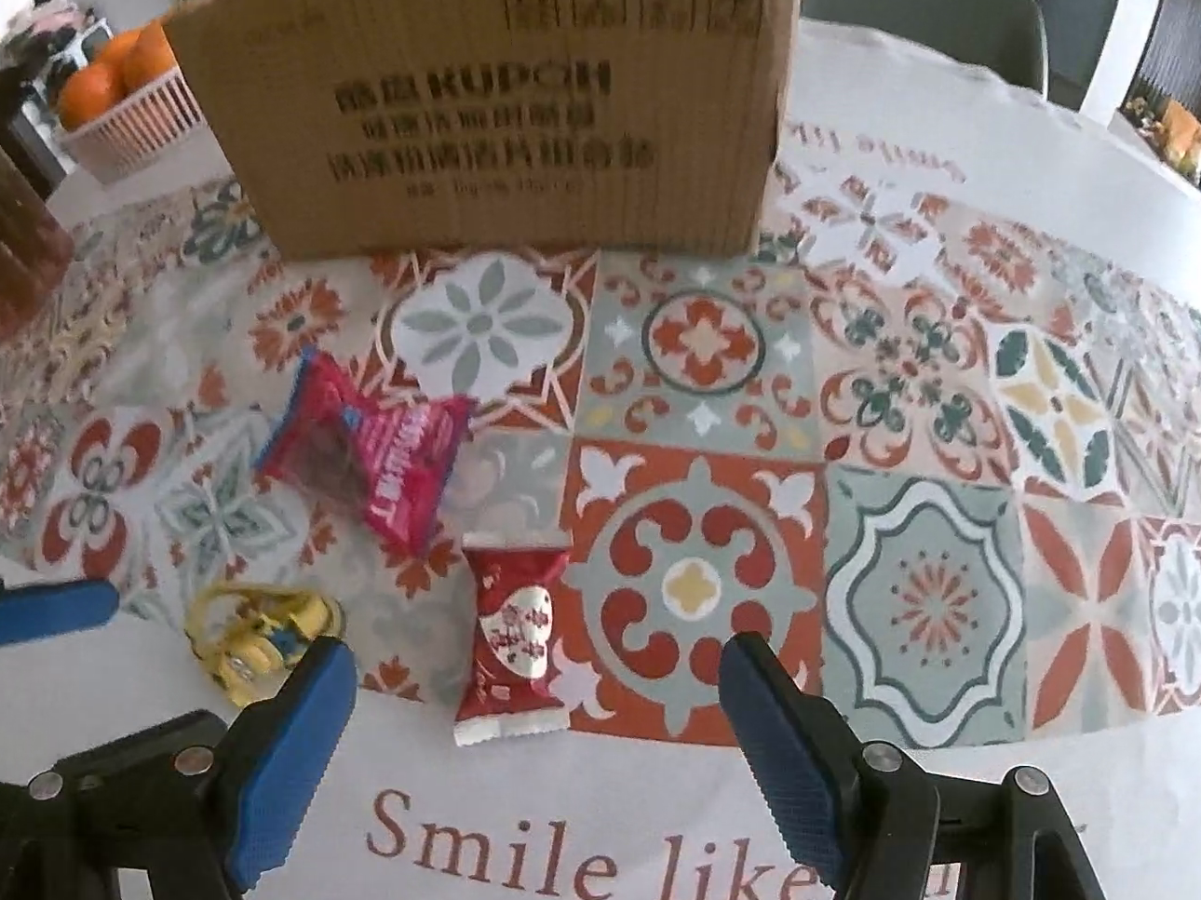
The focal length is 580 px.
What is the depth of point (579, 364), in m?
0.219
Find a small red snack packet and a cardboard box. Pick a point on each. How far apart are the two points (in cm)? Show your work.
Small red snack packet: at (507, 698), depth ≈ 15.8 cm
Cardboard box: at (570, 63), depth ≈ 15.4 cm
Offset across the image ≈ 20.4 cm
Depth offset = 15.8 - 15.4 = 0.4 cm
Total distance = sqrt(offset across the image^2 + depth offset^2) = sqrt(20.4^2 + 0.4^2) = 20.4 cm
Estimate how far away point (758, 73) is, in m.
0.143
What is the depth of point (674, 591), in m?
0.180
